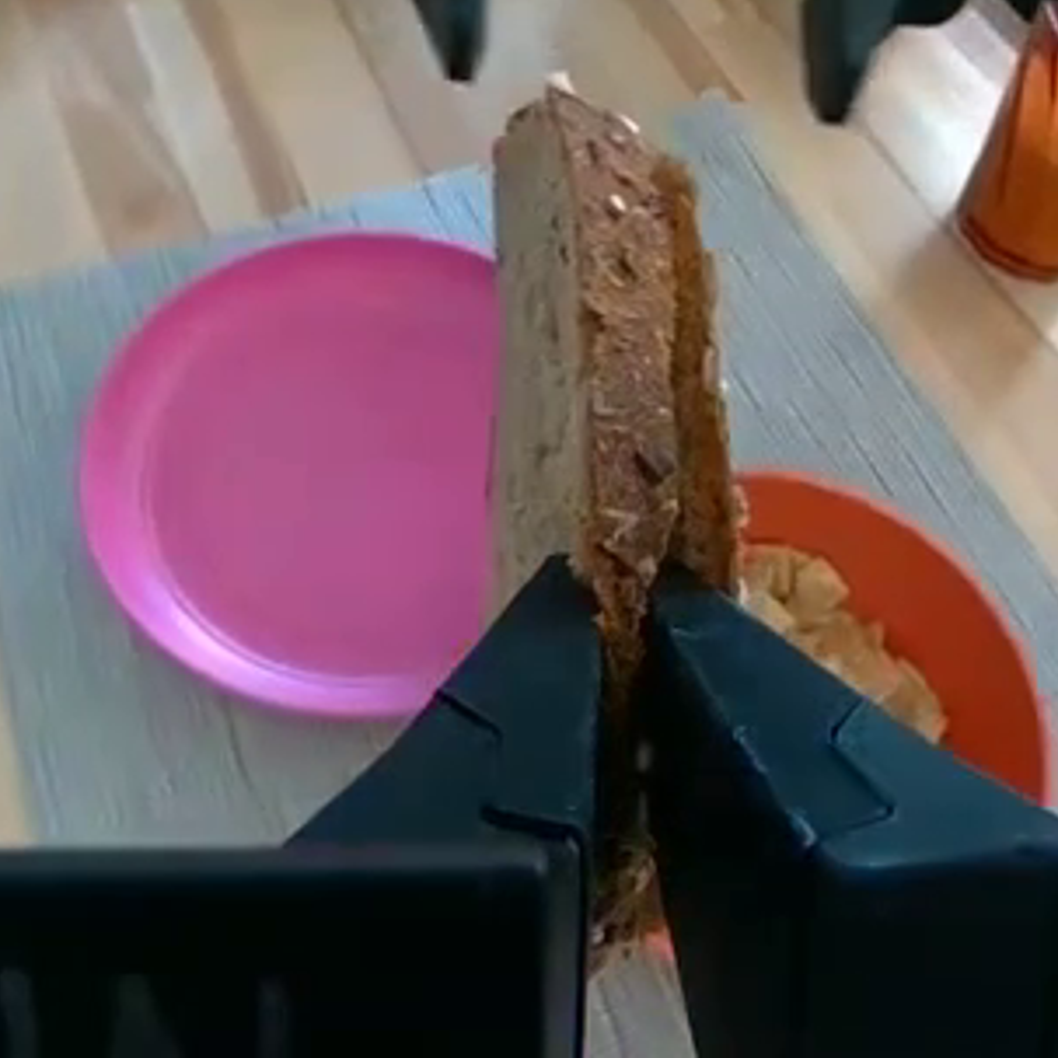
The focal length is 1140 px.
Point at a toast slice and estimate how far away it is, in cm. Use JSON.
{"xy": [616, 494], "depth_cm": 10.3}
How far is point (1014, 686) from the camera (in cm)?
32.8
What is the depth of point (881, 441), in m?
0.45
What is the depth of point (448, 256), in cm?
46.2
